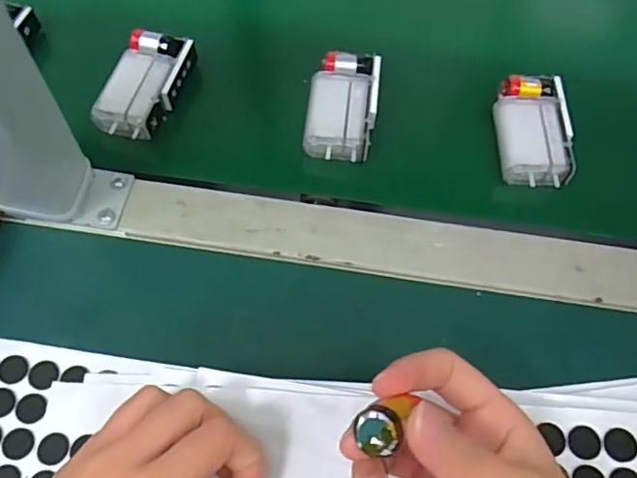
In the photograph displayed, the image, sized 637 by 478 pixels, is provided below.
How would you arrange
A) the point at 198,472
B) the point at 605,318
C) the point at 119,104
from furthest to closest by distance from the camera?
the point at 119,104 → the point at 605,318 → the point at 198,472

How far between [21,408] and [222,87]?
0.637 metres

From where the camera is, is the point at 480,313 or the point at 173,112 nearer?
the point at 480,313

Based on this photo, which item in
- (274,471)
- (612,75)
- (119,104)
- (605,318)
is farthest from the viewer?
(612,75)

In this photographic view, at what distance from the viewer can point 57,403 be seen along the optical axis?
28.3 cm

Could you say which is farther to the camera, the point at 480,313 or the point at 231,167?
the point at 231,167

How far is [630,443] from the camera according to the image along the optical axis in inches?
10.25

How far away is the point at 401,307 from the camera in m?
0.321

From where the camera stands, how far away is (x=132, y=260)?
318 millimetres

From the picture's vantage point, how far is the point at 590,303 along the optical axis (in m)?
0.325

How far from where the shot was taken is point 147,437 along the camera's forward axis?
225 mm

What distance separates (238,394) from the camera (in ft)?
0.895

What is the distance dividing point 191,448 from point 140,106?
22.4 centimetres

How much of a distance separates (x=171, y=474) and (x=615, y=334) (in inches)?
9.88

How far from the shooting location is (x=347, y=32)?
840 mm

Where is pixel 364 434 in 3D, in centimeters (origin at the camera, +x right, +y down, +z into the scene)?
(1.6, 6.7, 19.2)

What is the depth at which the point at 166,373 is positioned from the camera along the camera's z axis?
0.283 metres

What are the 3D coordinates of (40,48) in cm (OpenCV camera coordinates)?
(-20.6, -14.1, 41.7)

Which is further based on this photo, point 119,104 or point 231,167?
point 231,167

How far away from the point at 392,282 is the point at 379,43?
613 millimetres

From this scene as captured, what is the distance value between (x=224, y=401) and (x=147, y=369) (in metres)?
0.046

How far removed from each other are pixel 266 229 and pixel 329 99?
0.095 metres

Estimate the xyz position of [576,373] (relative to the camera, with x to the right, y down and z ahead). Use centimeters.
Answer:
(14.3, 7.4, 31.2)
